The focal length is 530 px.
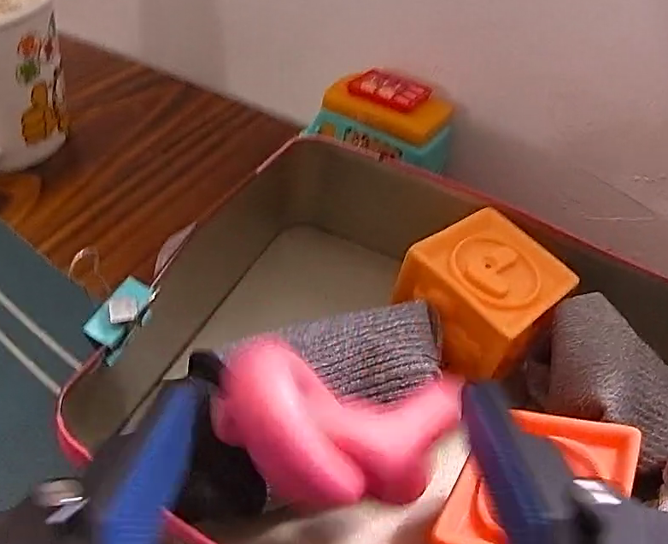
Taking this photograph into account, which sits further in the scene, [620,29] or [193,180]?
[193,180]

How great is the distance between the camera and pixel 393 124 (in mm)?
261

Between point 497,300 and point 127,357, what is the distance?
129mm

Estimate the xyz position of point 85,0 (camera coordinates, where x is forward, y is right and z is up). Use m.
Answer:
(0.392, -0.225, 0.243)

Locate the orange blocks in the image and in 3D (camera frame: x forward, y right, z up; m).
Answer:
(483,291), at (0.189, 0.055, -0.007)

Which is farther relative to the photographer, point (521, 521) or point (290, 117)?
point (290, 117)

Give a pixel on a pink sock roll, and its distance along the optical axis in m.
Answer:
[321,436], 0.115 m

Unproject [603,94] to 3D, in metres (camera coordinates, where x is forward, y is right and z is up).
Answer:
(0.233, 0.138, 0.089)

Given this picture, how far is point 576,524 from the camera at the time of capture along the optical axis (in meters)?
0.070

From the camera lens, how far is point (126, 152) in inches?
12.11

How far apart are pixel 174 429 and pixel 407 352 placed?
0.302ft

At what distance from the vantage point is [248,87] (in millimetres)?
357

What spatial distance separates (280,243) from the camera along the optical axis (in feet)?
0.858

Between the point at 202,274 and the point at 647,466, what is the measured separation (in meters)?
0.184

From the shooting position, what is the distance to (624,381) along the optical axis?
162mm

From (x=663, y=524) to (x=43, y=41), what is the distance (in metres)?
0.340

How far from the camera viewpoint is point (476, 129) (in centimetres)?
28.6

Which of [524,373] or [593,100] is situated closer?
[524,373]

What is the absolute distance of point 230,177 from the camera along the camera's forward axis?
302 millimetres
